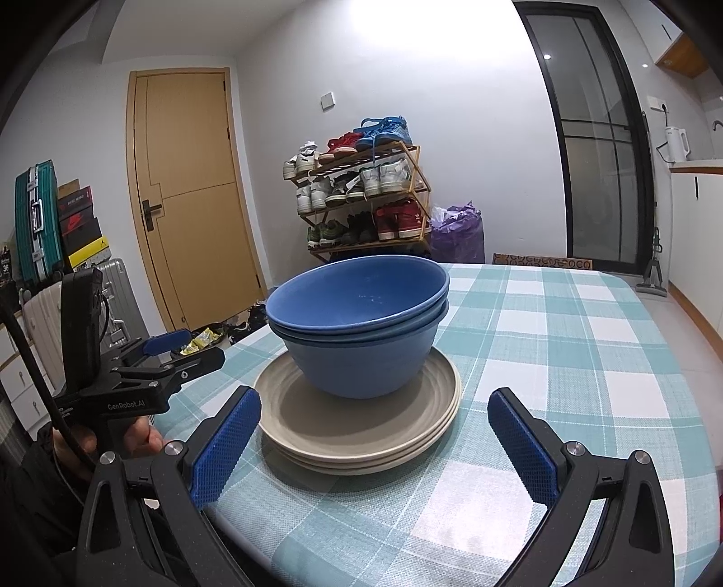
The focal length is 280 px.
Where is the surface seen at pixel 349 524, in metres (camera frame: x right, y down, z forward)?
(-0.018, 0.151, 0.157)

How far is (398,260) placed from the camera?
1.012 feet

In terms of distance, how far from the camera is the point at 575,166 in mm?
1258

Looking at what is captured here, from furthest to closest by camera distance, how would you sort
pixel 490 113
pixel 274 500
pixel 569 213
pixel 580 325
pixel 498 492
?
1. pixel 569 213
2. pixel 490 113
3. pixel 580 325
4. pixel 274 500
5. pixel 498 492

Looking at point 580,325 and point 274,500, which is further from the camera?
point 580,325

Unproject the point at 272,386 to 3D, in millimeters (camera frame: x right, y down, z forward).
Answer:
(-106, 77, 270)

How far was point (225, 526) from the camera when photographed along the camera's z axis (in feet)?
0.494

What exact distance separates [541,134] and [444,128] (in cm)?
46.0

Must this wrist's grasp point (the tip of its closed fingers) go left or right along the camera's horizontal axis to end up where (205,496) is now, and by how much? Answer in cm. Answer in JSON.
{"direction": "left", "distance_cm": 5.3}

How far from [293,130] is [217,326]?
140.5 centimetres

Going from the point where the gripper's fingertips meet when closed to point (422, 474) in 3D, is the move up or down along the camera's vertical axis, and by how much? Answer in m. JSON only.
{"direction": "down", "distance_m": 0.090}

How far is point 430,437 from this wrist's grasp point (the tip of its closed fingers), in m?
0.089

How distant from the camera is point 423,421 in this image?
226 millimetres

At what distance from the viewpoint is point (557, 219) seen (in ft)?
3.287

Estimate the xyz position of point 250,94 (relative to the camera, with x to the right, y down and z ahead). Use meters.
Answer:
(-1.011, -1.794, 1.572)

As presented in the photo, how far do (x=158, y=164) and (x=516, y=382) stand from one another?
2.243m

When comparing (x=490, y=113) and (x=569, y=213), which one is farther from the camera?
(x=569, y=213)

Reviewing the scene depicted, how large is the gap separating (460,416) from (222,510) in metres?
0.235

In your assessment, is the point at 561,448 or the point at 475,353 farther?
the point at 475,353

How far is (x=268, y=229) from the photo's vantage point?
207.4 centimetres

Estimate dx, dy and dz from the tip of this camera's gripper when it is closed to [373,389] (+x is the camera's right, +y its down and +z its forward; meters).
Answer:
(-0.002, 0.028, 0.098)

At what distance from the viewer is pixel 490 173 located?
107.2cm

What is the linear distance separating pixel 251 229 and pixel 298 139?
0.866 metres

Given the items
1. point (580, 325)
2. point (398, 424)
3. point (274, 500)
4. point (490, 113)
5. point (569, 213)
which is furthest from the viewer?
point (569, 213)

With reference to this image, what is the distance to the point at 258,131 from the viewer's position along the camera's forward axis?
5.540 feet

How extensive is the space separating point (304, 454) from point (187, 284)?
6.616 ft

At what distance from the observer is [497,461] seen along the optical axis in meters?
0.184
